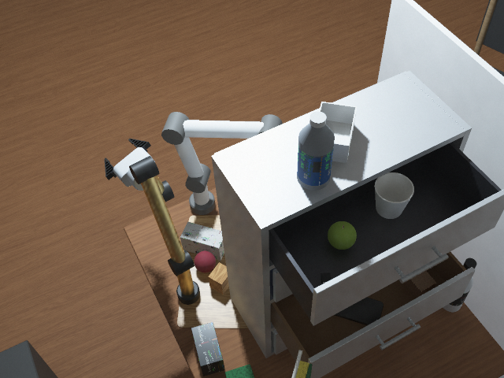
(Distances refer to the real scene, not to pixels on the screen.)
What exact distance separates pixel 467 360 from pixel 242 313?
637 mm

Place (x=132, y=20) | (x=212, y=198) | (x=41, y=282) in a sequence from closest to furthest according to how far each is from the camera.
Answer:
(x=212, y=198) → (x=41, y=282) → (x=132, y=20)

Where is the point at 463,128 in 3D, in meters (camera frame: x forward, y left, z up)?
(1.295, -0.460, 0.131)

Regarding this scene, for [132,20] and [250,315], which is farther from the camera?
[132,20]

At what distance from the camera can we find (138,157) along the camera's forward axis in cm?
160.7

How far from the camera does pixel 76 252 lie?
2.768 metres

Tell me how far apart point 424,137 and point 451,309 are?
2.202 ft

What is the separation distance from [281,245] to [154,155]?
2034 millimetres

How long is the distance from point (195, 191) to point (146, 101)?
1.614m

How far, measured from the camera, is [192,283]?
5.698ft

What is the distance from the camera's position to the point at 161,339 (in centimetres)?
249.1

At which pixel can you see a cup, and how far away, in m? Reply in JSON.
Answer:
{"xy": [392, 192], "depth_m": 1.364}

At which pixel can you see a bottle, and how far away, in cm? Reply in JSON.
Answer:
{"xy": [315, 153], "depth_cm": 111.6}

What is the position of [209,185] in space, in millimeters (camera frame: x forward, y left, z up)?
(2982, 211, 18)

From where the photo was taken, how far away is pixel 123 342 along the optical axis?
98.05 inches

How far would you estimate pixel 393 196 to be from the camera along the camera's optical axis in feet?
4.498

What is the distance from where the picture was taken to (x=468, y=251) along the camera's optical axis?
1.979 metres

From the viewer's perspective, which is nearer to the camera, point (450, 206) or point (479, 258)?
point (450, 206)

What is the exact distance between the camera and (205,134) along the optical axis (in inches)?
67.65
